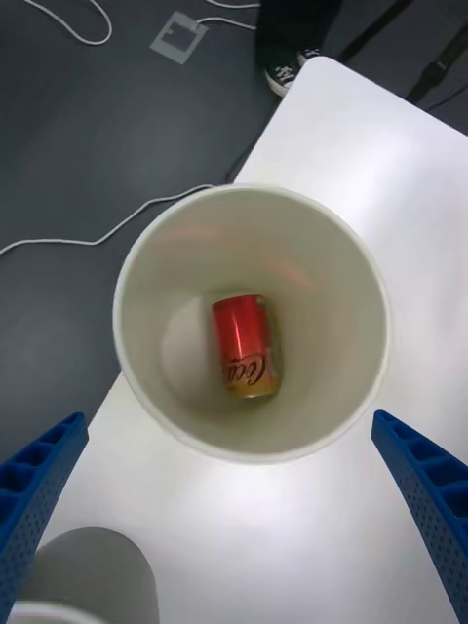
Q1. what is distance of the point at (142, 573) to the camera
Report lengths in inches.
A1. 14.9 in

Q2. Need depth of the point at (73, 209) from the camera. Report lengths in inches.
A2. 51.7 in

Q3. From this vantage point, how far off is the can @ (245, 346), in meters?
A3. 0.429 m

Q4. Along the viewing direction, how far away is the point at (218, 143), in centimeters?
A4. 144.6 cm

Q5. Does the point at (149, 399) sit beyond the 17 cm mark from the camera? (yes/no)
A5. yes

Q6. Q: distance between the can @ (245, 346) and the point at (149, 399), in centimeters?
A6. 19.2 cm

